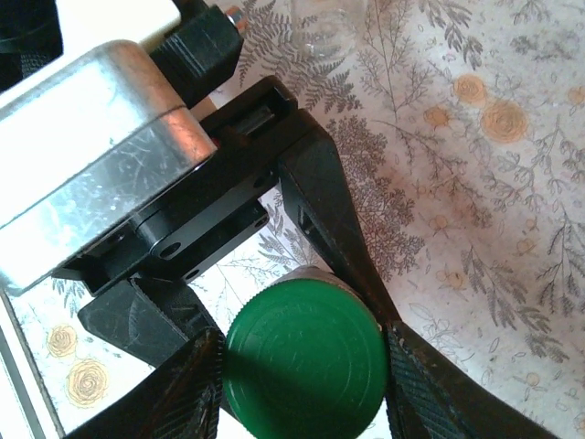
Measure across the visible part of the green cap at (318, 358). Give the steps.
True size ≈ 4.0 cm
Edge pixels: (224, 358), (387, 358)
Size in pixels = 387 − 224 = 163 px
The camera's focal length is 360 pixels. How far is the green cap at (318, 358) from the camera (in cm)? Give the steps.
Depth = focal length × true size ÷ size in pixels = 360 × 4.0 ÷ 163 = 8.8 cm
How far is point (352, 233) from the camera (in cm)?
12.3
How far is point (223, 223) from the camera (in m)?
0.157
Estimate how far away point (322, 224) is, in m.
0.121
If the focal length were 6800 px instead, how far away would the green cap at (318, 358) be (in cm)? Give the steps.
Depth = focal length × true size ÷ size in pixels = 6800 × 4.0 ÷ 163 = 166.9 cm
